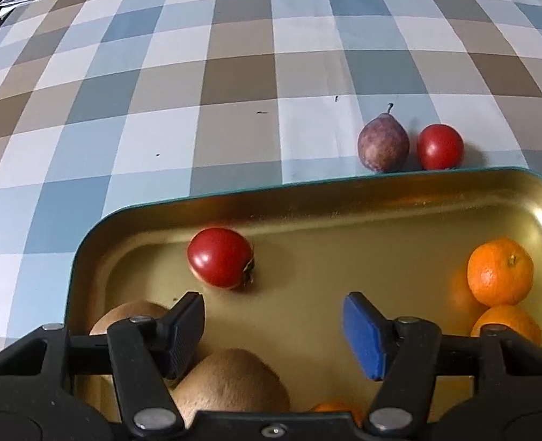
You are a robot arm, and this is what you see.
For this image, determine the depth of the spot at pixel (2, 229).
About 268 millimeters
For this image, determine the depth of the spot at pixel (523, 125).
About 286 millimeters
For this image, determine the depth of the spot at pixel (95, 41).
About 392 millimeters
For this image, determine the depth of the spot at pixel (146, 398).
About 66 millimeters
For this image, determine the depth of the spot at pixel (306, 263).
About 237 millimeters
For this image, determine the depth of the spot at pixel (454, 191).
About 239 millimeters
